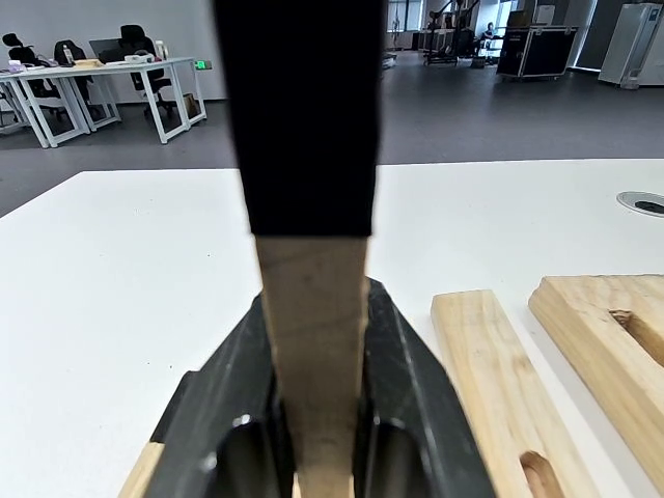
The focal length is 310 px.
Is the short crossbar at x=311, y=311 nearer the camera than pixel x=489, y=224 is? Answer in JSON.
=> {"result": true}
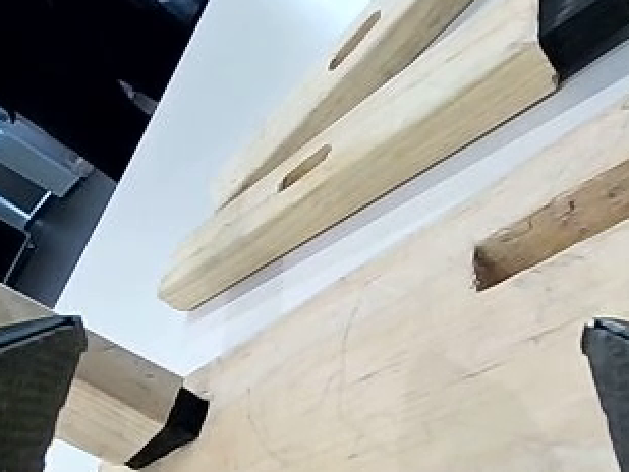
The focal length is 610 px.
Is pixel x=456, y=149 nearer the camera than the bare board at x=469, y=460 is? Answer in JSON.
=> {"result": false}
